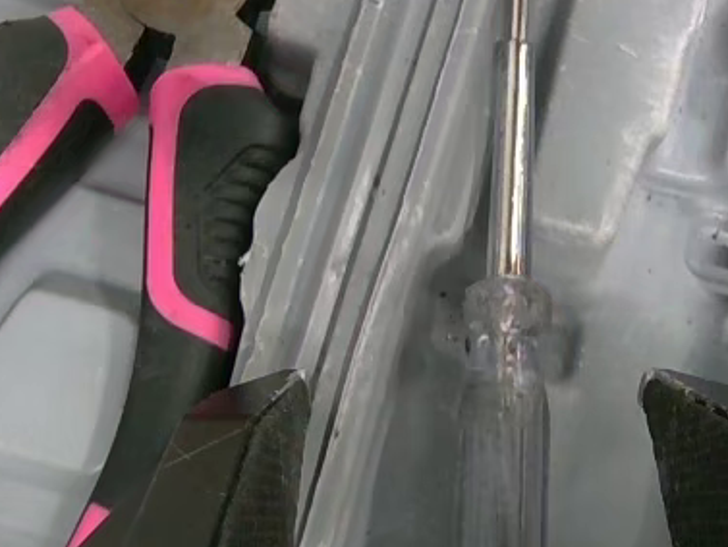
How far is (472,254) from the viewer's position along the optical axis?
11.5cm

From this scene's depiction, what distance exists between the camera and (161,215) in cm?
11.2

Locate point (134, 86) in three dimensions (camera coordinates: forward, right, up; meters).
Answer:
(0.123, -0.036, 0.029)

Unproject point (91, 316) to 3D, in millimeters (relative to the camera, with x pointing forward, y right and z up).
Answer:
(115, -40, -6)

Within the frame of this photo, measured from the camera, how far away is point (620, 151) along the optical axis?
11.9 centimetres

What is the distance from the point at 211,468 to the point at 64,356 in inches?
1.85

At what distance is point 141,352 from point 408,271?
1.57 inches

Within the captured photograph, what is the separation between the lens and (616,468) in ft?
0.365

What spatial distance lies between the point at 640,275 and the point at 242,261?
6.2 cm

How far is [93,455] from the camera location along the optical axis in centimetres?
11.0

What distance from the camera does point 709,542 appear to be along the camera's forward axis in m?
0.086

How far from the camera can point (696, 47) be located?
12.6 cm

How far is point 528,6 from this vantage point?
12.5 cm
